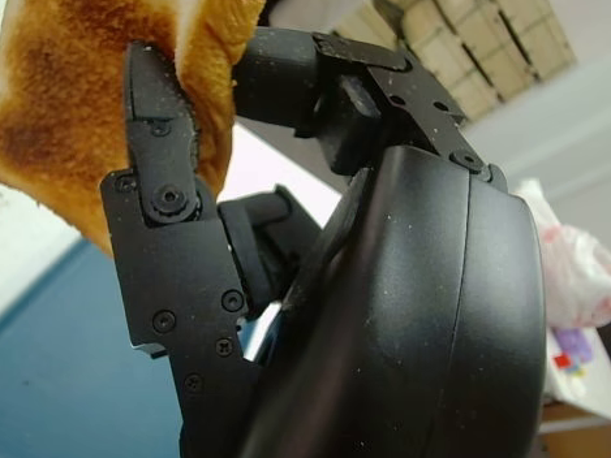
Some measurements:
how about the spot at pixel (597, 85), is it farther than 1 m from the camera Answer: yep
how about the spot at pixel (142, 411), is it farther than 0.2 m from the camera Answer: yep
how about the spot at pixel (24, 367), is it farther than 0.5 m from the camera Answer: nope
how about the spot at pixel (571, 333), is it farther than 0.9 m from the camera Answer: yep
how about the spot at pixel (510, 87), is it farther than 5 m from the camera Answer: nope
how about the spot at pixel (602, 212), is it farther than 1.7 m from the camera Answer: yep
